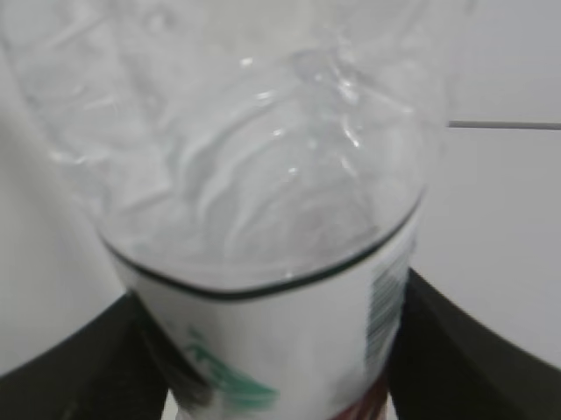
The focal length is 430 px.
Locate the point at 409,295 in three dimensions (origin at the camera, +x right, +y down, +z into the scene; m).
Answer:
(0.028, 0.022, 0.094)

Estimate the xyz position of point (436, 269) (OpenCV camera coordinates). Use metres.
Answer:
(0.123, 0.061, 0.345)

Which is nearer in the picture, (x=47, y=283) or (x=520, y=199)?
(x=47, y=283)

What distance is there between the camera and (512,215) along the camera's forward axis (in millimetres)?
359

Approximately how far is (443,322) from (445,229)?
0.300 m

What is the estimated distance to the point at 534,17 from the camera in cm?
32.3

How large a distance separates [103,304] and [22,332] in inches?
2.15

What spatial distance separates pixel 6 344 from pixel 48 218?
6.5cm

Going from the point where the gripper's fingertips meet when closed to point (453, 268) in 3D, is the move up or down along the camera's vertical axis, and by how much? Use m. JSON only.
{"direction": "down", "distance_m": 0.034}

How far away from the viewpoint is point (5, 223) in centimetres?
21.0

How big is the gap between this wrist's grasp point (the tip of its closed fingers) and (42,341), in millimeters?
176

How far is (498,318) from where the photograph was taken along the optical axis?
0.327 meters

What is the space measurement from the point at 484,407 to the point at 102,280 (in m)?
0.252

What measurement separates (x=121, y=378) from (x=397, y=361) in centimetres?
6.1

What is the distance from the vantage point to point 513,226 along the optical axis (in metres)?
0.356

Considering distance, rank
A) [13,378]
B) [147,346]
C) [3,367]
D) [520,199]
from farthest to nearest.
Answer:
[520,199], [3,367], [147,346], [13,378]

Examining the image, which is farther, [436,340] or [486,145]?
[486,145]

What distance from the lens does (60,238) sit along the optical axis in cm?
23.9

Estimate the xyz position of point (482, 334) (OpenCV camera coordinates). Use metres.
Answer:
(0.037, 0.026, 0.079)

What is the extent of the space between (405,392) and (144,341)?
58mm

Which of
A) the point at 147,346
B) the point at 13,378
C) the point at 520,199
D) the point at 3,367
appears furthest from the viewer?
the point at 520,199

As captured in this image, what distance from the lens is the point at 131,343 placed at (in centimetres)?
8.2

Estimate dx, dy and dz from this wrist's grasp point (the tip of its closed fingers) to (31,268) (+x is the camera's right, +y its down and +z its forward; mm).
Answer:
(-128, 13, 102)

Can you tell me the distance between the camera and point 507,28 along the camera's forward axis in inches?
13.09

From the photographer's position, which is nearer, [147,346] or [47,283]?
[147,346]

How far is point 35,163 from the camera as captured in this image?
0.732 feet

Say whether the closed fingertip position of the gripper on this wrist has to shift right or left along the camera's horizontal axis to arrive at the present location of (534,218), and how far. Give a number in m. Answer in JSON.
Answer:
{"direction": "right", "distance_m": 0.207}
